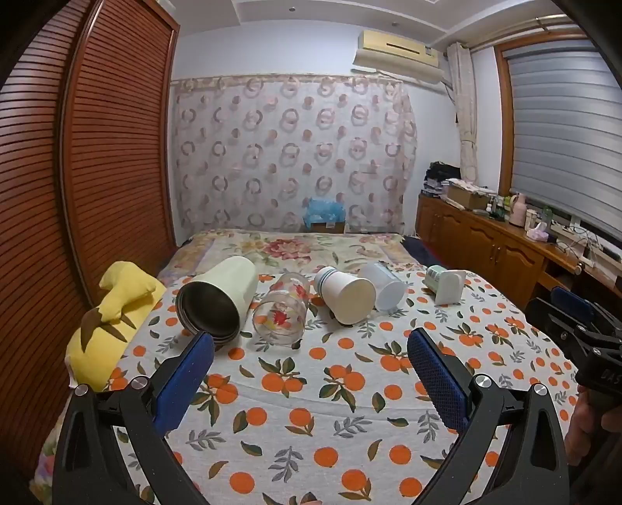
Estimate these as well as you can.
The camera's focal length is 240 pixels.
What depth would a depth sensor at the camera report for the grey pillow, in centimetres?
I can't answer that: there isn't a grey pillow in the photo.
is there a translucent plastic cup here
yes
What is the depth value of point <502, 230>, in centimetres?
117.3 centimeters
